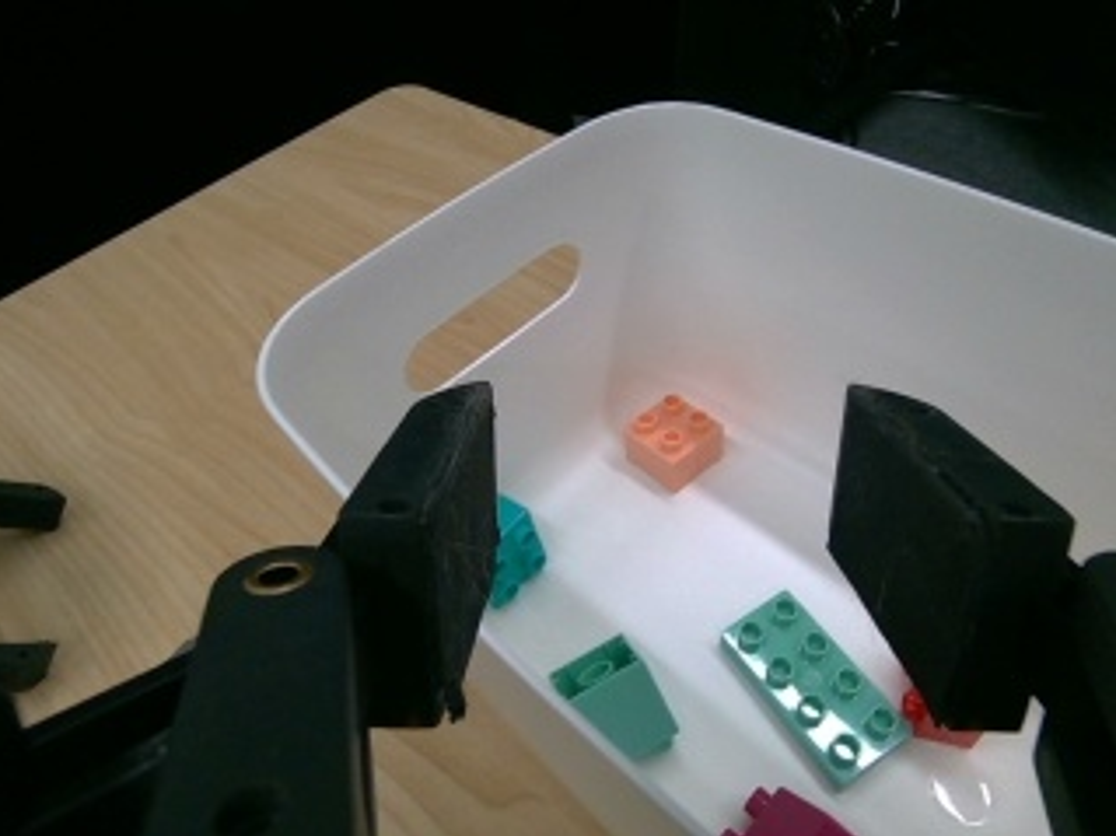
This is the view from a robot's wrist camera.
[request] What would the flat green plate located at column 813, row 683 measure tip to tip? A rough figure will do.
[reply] Approximately 6 centimetres.
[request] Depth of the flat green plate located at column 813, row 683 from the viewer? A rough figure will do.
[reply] Approximately 26 centimetres.
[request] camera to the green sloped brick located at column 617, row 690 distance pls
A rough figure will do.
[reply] Approximately 26 centimetres.
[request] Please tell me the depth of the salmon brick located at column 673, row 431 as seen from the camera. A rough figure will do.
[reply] Approximately 32 centimetres.
